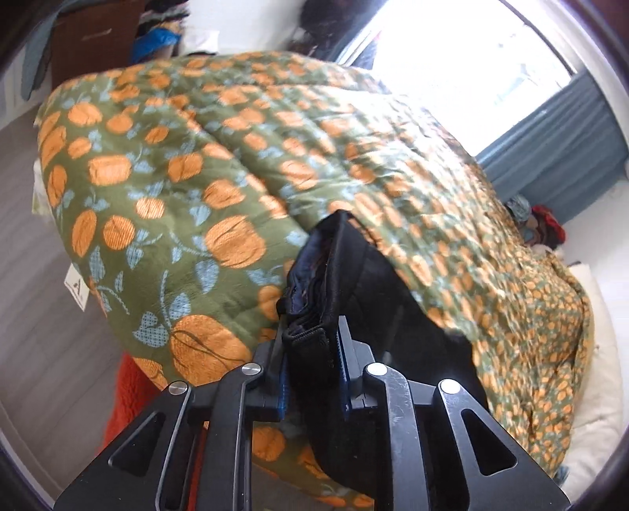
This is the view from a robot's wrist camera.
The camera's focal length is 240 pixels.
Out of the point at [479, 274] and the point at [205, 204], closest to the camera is the point at [205, 204].
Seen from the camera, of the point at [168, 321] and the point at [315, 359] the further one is the point at [168, 321].
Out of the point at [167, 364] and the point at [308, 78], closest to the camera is the point at [167, 364].
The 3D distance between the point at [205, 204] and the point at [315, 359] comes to 0.157 meters.
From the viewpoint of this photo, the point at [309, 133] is 0.356 meters away.
